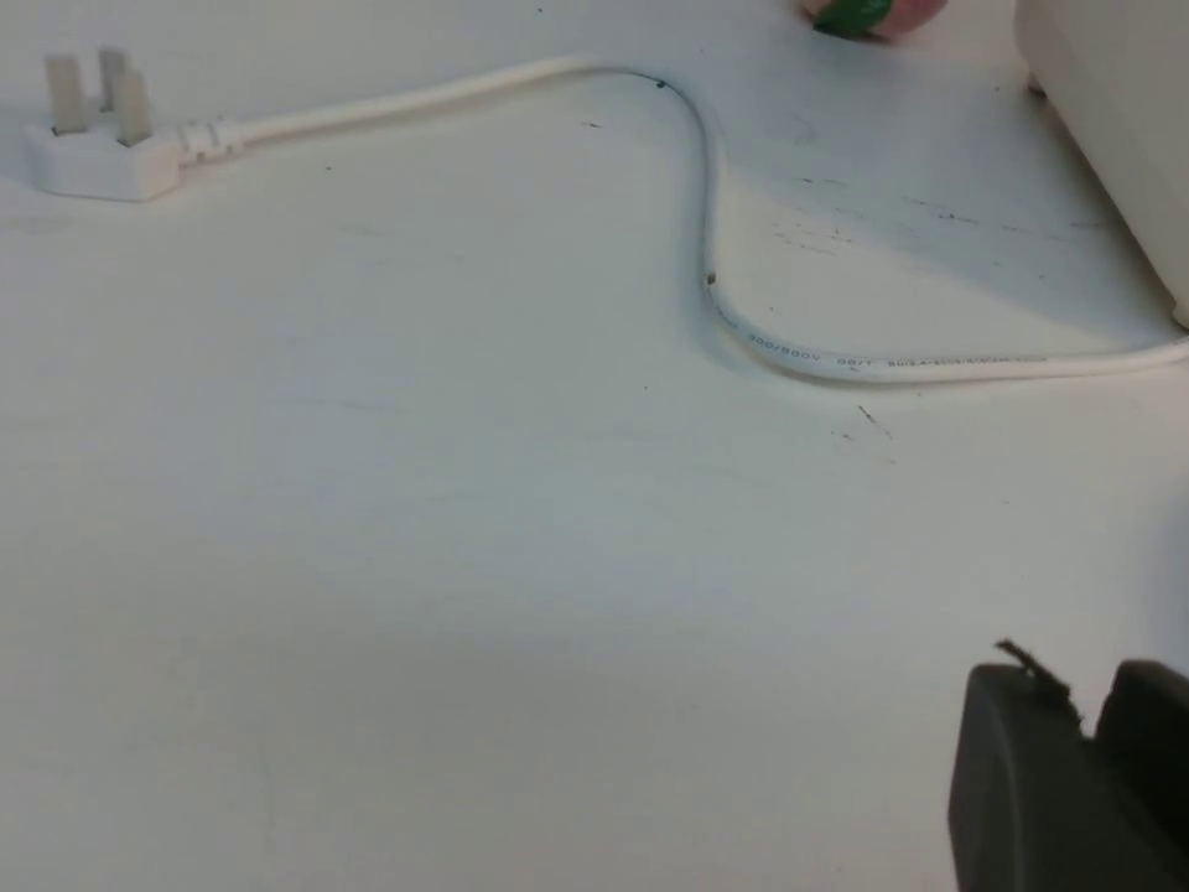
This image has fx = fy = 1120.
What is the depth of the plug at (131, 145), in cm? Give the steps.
Physical size ≈ 3.5 cm
Edges: (127, 199), (139, 71)
Size in the image = √((139 − 127)² + (199 − 71)²) = 129 px
Depth = focal length × physical size / size in the image = 1120 × 3.5 / 129 = 30.4 cm
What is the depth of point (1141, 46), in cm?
40.0
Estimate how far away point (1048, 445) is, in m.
0.32
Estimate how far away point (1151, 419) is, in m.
0.34
